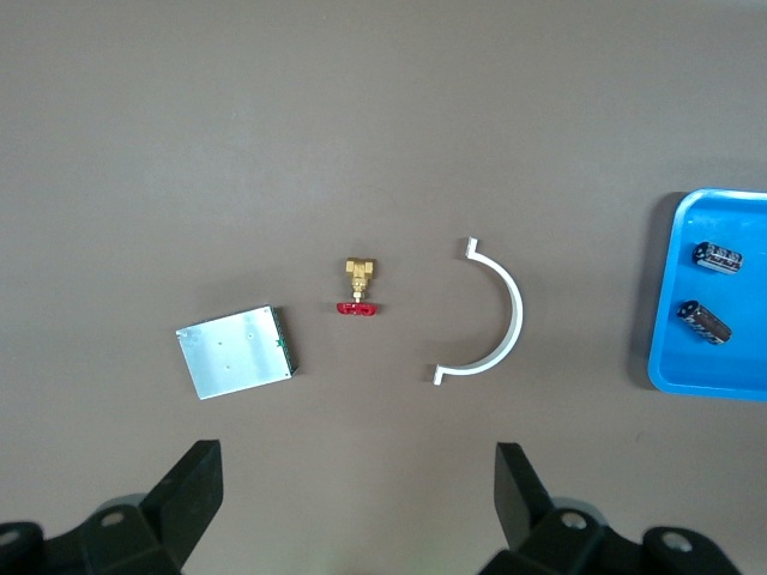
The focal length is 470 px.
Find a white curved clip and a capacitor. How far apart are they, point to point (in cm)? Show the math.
White curved clip: at (494, 358), depth: about 60.7 cm
Capacitor: at (693, 314), depth: about 58.6 cm
Offset across the image: about 25.6 cm
Depth offset = 60.7 - 58.6 = 2.1 cm
Distance = sqrt(offset across the image^2 + depth offset^2) = sqrt(25.6^2 + 2.1^2) = 25.7 cm
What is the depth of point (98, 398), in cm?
65.4
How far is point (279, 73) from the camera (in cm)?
58.1
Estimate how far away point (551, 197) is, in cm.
59.7
